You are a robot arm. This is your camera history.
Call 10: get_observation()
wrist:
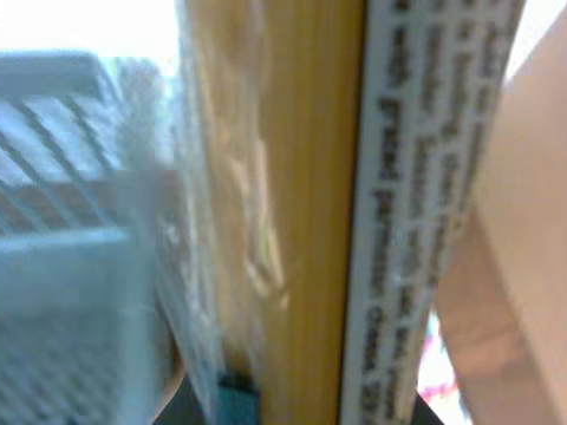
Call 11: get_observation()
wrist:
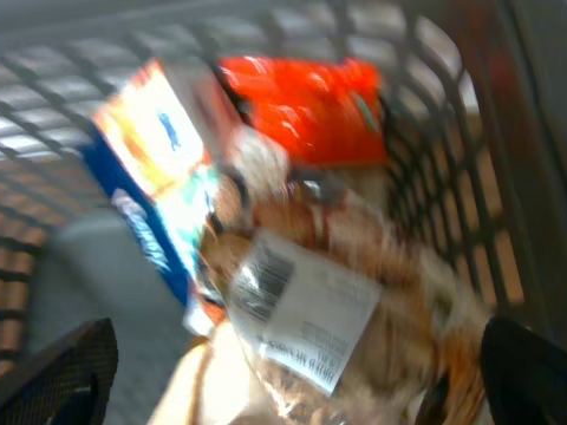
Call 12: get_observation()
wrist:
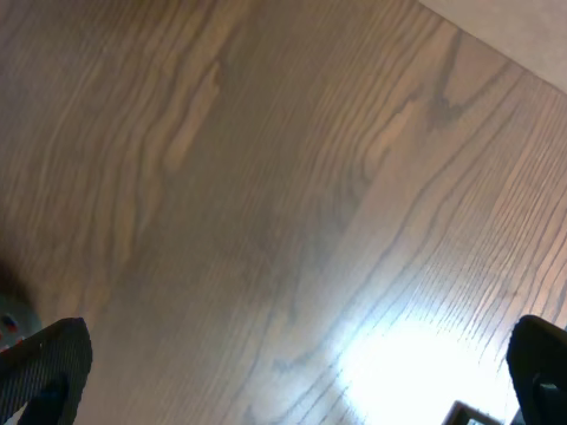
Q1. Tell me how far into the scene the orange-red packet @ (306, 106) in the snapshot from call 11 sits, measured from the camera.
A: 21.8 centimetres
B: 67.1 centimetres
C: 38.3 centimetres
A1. A

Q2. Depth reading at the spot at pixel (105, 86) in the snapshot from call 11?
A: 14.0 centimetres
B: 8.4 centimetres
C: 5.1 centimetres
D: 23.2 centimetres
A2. D

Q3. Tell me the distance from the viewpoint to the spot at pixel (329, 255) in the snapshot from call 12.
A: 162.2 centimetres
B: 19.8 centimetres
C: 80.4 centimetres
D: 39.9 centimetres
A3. D

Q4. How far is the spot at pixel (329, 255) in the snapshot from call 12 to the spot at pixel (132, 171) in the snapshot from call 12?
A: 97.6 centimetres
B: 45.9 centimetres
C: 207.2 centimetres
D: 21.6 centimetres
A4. D

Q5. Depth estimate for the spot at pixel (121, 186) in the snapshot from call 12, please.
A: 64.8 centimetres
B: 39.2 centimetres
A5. B

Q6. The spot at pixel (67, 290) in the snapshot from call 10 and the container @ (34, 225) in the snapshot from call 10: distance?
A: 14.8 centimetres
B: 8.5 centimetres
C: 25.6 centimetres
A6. B

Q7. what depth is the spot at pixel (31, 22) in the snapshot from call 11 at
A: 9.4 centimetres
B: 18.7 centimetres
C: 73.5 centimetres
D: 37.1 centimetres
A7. B

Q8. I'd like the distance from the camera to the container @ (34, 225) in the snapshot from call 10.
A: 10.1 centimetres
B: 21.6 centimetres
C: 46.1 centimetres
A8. C

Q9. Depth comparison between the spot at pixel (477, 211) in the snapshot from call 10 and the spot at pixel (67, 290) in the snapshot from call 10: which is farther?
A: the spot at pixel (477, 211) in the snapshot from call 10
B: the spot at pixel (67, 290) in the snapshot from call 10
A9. A

